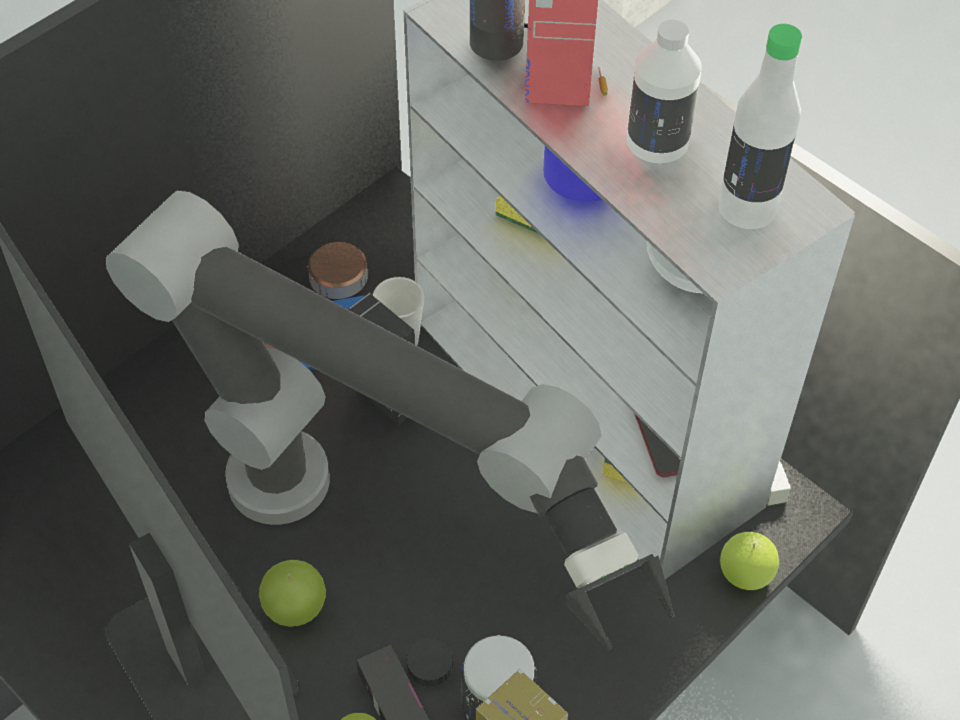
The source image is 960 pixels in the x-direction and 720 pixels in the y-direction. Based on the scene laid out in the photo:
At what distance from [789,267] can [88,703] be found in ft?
3.236

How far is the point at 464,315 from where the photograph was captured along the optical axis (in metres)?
2.216

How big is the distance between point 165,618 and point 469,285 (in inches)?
24.15

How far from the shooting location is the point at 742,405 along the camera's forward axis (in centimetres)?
173.2

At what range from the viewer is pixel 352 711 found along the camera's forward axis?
73.56 inches

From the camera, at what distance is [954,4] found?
3.538m

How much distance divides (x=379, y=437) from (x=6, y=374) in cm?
49.3

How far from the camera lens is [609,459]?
1905 mm

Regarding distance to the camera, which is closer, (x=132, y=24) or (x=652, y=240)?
(x=652, y=240)

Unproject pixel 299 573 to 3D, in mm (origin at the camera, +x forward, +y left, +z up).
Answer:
(1895, 221, -261)

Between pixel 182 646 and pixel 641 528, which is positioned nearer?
pixel 182 646

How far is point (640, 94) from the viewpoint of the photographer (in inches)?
61.04

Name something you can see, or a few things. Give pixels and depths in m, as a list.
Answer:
- can (337, 270): 2.225 m

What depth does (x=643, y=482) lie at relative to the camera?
188.6 cm

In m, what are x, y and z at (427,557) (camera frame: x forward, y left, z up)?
(1.992, 0.068, -0.254)

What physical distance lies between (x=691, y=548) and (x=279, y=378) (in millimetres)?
560

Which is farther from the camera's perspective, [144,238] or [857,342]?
[857,342]

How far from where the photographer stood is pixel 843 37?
3471 mm
